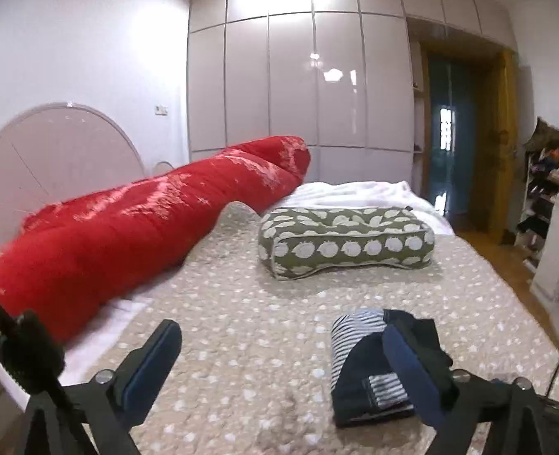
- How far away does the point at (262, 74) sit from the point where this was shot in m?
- approx. 2.01 m
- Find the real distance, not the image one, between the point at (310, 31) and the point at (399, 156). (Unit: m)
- approx. 1.39 m
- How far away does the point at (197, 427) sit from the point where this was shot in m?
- approx. 0.21 m
